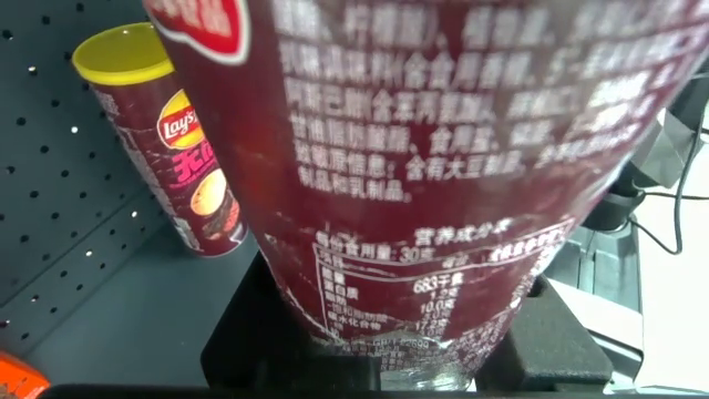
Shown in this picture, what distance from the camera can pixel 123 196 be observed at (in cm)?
33.1

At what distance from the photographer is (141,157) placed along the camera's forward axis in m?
0.266

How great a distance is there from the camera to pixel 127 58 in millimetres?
227

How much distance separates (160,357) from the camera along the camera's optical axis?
11.46 inches

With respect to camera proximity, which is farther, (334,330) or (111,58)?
(111,58)

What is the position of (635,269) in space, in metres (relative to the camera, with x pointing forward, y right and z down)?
(0.506, 0.396, 0.092)

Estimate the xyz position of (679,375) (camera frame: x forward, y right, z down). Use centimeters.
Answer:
(40.9, 37.0, 19.4)

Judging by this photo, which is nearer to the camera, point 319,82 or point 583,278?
point 319,82

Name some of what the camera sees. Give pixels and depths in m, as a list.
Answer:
- can (444, 144): 0.038 m

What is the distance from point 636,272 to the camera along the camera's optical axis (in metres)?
0.503

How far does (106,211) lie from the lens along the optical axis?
0.320 meters

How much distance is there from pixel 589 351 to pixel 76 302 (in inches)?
15.04

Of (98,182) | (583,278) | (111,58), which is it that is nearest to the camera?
(111,58)

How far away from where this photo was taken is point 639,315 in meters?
0.450

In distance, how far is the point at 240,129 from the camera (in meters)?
0.044

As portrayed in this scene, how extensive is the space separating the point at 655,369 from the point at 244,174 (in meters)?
0.545

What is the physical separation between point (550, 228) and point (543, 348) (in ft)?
0.114

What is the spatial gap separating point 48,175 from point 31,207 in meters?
0.026
